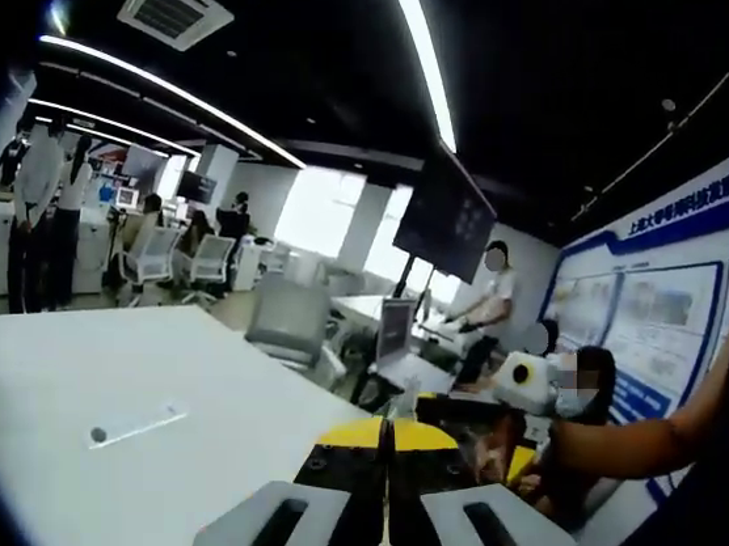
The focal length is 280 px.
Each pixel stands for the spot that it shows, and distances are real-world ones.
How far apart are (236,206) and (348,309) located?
2011 millimetres

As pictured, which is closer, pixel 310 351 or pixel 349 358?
pixel 310 351

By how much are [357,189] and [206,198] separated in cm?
291.2

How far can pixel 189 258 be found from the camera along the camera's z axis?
2.598 m

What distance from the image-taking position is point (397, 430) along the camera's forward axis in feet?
0.289

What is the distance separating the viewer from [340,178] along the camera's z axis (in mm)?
5369

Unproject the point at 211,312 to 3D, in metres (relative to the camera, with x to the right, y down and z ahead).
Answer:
(-1.806, 0.433, 2.890)

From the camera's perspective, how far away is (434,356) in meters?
1.832

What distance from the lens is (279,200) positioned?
5691mm

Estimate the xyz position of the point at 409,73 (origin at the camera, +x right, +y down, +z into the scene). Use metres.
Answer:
(0.378, -1.904, 2.113)

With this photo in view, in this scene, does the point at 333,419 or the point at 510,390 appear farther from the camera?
the point at 333,419

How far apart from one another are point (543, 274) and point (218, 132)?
21.728 feet

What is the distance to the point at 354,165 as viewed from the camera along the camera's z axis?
189.66 inches

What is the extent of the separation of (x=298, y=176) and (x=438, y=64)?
4759mm

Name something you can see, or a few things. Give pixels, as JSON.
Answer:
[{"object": "small clear strip", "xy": [138, 424]}, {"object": "table", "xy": [71, 365]}]

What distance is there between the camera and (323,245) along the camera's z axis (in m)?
5.319

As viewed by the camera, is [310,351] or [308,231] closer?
[310,351]

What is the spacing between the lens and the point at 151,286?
2.705 meters
